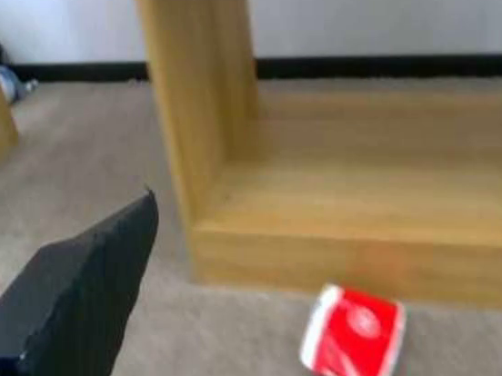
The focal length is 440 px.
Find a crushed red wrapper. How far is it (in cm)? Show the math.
Pixel: (353, 344)
Edges: (303, 334), (397, 362)
Span in the image = √((397 − 303)² + (362 − 334)²) = 98 px
Real span ≈ 12.7 cm
Depth = focal length × real span / span in the image = 440 × 12.7 / 98 = 57.0 cm
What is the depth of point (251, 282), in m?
0.733
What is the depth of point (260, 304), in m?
0.712
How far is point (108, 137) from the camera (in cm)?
113.4
